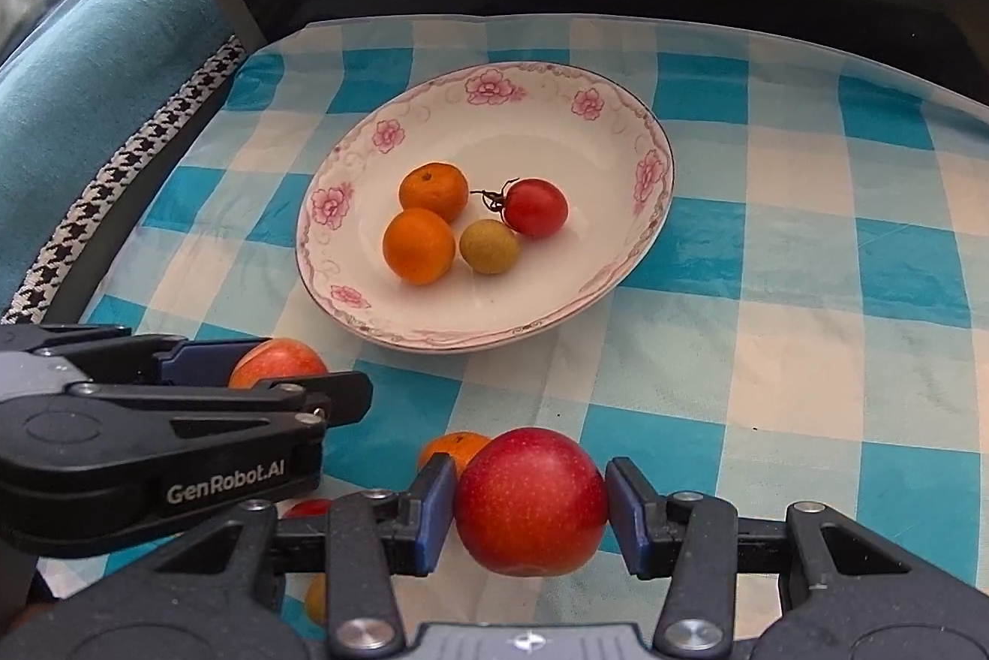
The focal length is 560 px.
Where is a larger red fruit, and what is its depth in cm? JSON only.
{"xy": [529, 510], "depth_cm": 12.4}
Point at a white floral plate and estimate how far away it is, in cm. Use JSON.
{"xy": [558, 123], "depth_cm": 29.0}
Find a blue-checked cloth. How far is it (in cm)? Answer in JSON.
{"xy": [846, 323], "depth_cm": 21.4}
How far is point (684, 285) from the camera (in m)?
0.242
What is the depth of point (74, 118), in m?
0.271
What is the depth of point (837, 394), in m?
0.201
